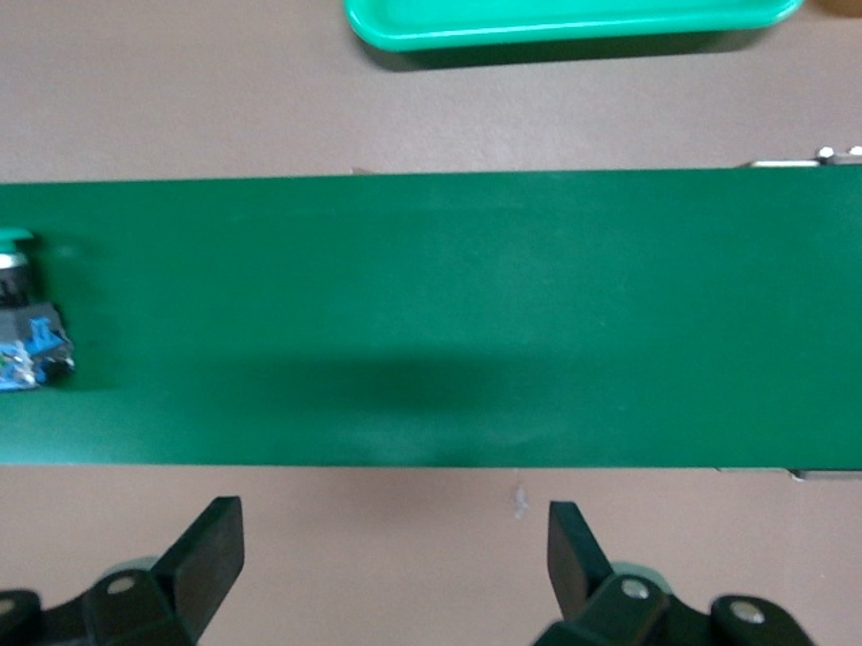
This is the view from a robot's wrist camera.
**Question:** What's the move from fingertips to the belt at pixel [445, 316], per gripper axis? I need it in meters. Use a full sentence.
**Answer:** Along the gripper's own axes, the belt at pixel [445, 316] is offset from the fingertips by 0.017 meters to the right, 0.052 meters up and 0.101 meters forward.

